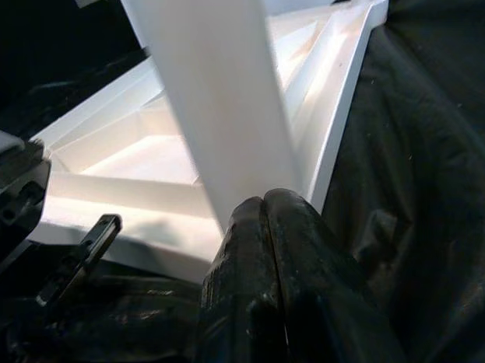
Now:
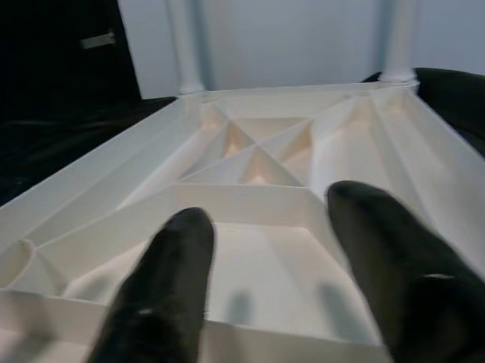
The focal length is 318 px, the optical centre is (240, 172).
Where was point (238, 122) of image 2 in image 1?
hidden
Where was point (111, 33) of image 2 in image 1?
out of view
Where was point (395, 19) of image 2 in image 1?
out of view
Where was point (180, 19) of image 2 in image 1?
out of view
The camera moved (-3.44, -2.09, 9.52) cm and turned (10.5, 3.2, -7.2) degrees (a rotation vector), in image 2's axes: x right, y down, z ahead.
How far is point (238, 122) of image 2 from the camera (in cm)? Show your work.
Same point in image 1: hidden, so can't triangulate
Depth ~ 40.1 cm
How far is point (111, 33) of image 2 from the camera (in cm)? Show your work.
Same point in image 1: out of view, so can't triangulate
Depth ~ 82.4 cm
